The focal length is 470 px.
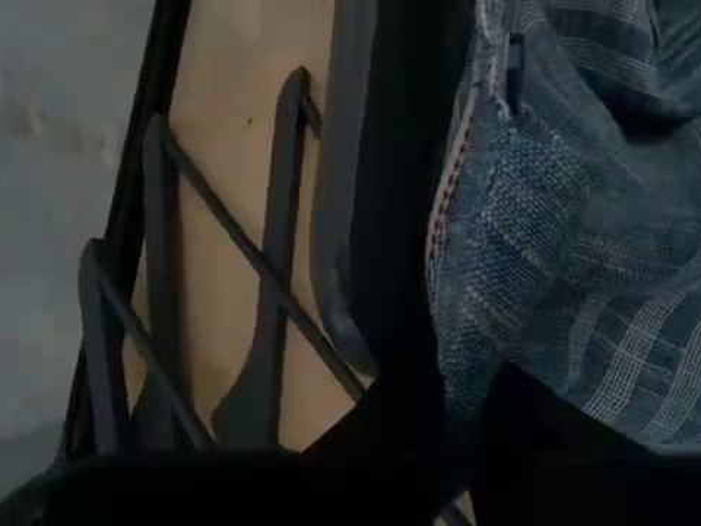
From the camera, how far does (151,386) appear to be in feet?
1.022

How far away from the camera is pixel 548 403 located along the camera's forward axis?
0.066 m

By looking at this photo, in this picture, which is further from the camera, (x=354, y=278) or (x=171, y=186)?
(x=171, y=186)

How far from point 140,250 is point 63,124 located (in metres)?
0.124

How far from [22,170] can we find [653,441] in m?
0.442

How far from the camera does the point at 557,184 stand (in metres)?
0.076

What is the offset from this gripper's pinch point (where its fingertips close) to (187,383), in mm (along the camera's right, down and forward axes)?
(-132, 63, 229)

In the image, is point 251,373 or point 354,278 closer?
point 354,278

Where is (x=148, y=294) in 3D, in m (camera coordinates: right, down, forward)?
(-0.145, 0.023, 0.356)

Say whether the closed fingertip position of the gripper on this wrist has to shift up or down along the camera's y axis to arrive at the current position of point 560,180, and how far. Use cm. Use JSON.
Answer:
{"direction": "up", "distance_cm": 3.4}

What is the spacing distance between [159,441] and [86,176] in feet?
0.784

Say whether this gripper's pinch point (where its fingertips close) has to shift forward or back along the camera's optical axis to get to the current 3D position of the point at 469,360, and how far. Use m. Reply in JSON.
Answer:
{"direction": "back", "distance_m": 0.027}

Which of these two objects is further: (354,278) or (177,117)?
(177,117)

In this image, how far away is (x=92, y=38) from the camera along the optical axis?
16.19 inches

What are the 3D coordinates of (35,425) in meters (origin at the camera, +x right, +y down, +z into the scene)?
(-0.236, 0.123, 0.377)

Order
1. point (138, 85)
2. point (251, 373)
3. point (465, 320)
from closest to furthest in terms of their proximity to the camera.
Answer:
point (465, 320) → point (251, 373) → point (138, 85)

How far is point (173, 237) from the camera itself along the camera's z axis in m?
0.376

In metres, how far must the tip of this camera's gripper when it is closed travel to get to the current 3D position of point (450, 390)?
0.028

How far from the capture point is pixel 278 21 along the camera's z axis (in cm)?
39.4

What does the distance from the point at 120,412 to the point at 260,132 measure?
217 millimetres

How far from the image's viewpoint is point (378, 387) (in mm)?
74

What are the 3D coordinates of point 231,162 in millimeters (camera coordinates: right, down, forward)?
(-91, -77, 376)

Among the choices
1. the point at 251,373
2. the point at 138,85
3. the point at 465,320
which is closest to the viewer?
the point at 465,320

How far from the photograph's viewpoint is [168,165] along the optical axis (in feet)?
1.284

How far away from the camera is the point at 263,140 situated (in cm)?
36.7

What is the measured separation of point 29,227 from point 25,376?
113 millimetres

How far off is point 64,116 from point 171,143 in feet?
0.293
